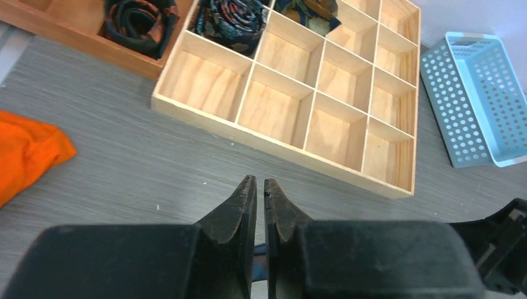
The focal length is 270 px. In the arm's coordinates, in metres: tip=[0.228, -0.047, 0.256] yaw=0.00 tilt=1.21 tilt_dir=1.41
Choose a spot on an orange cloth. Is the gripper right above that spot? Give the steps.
Orange cloth: at (37, 147)
Going straight down, the gripper lands at: (194, 214)
Offset right in the image: about -0.180 m
Offset up in the image: about 0.064 m
Image right, in the arm's axes = (cos(yaw), sin(yaw)) = (cos(0.00), sin(0.00)) = (1.000, 0.000)
Image up, in the arm's axes = (-sin(yaw), cos(yaw)) = (0.000, 1.000)
Move = offset right * image right + offset up * image up = -0.180 * (1.000, 0.000) + 0.064 * (0.000, 1.000) = (-0.180, 0.064) m
Goal = tip + move = (0.228, -0.047) + (-0.180, 0.064) = (0.048, 0.017) m
Length of the move = sqrt((-0.180)^2 + 0.064^2) = 0.191 m
Lined up (within 0.02 m)? 0.191 >= 0.02, so no
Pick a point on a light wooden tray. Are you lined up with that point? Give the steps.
Light wooden tray: at (312, 101)
Going straight down, the gripper lands at: (194, 214)
Offset right in the image: about 0.163 m
Offset up in the image: about 0.176 m
Image right, in the arm's axes = (cos(yaw), sin(yaw)) = (cos(0.00), sin(0.00)) = (1.000, 0.000)
Image up, in the arm's axes = (-sin(yaw), cos(yaw)) = (0.000, 1.000)
Move = offset right * image right + offset up * image up = 0.163 * (1.000, 0.000) + 0.176 * (0.000, 1.000) = (0.163, 0.176) m
Goal = tip + move = (0.228, -0.047) + (0.163, 0.176) = (0.391, 0.129) m
Length of the move = sqrt(0.163^2 + 0.176^2) = 0.240 m
Lined up (within 0.02 m)? 0.240 >= 0.02, so no
